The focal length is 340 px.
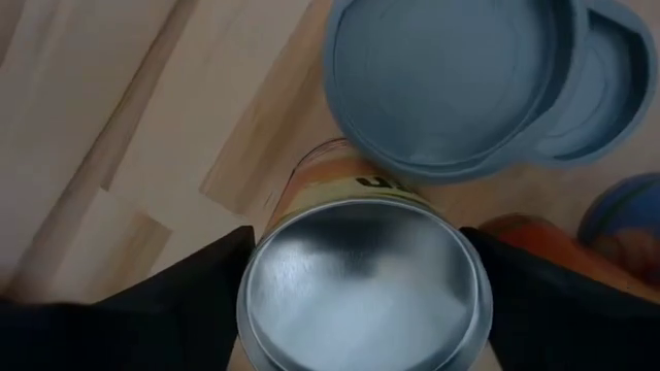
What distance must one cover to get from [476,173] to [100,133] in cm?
18.3

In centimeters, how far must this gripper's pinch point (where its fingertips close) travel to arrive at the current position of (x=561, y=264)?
9.0

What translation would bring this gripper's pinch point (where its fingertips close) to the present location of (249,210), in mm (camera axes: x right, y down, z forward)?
(-56, -7, 76)

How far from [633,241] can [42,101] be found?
293mm

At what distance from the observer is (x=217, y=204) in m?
0.185

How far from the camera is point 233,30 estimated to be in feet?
0.526

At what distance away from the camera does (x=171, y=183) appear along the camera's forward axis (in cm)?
18.1

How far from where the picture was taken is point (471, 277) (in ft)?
0.277

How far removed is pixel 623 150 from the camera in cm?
17.6

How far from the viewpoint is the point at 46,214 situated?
18.6 cm

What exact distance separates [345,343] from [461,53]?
3.39 inches

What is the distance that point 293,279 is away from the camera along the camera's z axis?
0.279 ft

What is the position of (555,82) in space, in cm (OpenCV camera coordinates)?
(6.0, -2.9, 9.0)

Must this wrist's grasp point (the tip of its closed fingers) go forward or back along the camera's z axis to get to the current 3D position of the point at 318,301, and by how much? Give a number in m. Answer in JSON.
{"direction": "back", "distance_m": 0.023}

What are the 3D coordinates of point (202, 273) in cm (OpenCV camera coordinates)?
(-2.8, 1.8, 7.1)

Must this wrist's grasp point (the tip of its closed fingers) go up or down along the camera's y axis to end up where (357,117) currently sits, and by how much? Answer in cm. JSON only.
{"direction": "up", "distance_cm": 4.0}

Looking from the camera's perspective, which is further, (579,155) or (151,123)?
(151,123)

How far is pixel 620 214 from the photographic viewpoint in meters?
0.161

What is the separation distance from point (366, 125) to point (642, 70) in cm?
12.5

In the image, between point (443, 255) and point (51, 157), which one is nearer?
point (443, 255)

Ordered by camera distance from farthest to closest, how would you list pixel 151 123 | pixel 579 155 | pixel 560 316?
1. pixel 151 123
2. pixel 579 155
3. pixel 560 316

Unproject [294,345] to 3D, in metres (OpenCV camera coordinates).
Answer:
(-0.010, 0.042, 0.089)

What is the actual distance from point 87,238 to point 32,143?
58mm

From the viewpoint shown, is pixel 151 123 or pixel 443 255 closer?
pixel 443 255

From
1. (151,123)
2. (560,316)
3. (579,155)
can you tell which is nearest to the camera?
(560,316)

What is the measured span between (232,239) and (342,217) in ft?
0.108

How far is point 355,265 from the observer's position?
0.085 m
